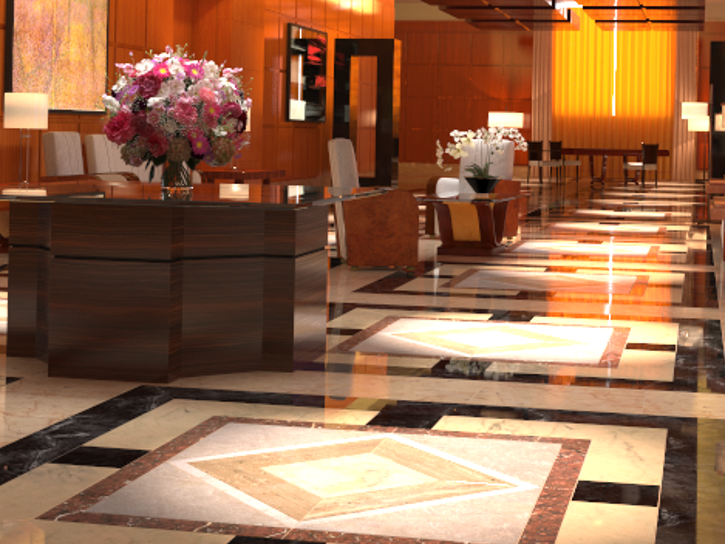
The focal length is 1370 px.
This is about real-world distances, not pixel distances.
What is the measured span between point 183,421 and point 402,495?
1.21 m

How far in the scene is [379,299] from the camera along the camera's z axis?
27.7ft

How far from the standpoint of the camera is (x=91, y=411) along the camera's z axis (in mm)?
5056

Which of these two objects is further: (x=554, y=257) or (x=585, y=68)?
(x=585, y=68)

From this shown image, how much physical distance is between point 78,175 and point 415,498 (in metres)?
8.54

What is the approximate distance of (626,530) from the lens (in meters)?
3.64

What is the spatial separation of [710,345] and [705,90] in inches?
1023

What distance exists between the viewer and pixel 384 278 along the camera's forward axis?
377 inches

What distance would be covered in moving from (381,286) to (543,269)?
1796 mm

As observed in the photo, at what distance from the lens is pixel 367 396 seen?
17.7 feet

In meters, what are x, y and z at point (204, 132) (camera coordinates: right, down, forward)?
(-0.70, -0.62, 6.08)

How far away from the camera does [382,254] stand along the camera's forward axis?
1004cm

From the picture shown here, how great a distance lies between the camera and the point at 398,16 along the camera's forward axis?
1308 inches

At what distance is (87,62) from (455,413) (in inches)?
363

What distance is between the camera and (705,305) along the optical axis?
838 cm

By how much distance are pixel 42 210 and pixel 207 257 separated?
2.75 ft

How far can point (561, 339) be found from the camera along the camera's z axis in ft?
22.7

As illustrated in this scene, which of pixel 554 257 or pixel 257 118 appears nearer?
pixel 554 257

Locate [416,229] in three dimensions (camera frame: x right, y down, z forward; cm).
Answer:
(40, -31, 1005)

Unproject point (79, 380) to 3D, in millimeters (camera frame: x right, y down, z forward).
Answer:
(-1134, 431, 5648)

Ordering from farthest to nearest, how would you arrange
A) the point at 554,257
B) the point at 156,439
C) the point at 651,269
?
the point at 554,257, the point at 651,269, the point at 156,439

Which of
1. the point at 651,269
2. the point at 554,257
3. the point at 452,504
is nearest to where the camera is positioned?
the point at 452,504

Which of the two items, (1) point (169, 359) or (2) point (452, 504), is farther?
(1) point (169, 359)
